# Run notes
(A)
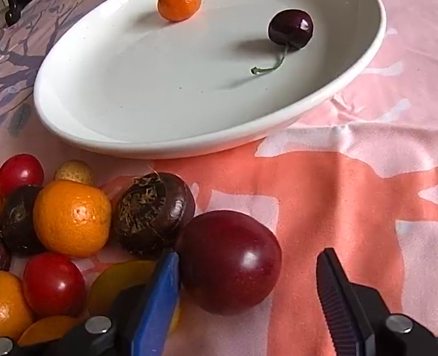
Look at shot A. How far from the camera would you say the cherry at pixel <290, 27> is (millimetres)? About 208 millimeters
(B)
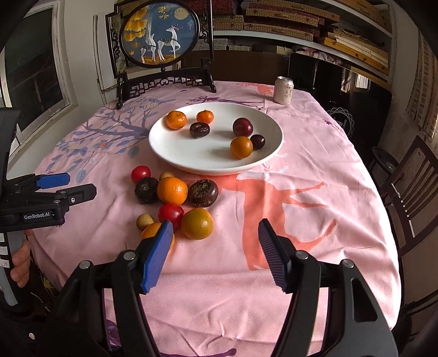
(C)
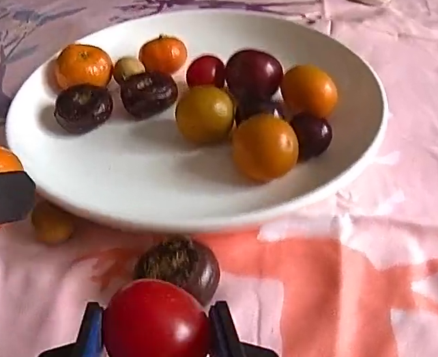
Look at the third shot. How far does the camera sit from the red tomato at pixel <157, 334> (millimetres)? About 103 millimeters
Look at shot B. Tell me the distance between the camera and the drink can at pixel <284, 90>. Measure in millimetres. About 461 millimeters
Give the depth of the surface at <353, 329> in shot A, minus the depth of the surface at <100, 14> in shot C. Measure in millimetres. -381 millimeters
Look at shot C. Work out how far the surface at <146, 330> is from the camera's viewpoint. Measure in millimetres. About 103 millimeters
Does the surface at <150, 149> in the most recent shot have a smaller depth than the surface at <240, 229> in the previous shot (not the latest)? Nope
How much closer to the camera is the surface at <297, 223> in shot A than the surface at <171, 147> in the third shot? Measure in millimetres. 116 millimeters
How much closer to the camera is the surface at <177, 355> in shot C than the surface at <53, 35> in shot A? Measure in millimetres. 264 millimeters
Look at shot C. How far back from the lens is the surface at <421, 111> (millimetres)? About 298 millimeters
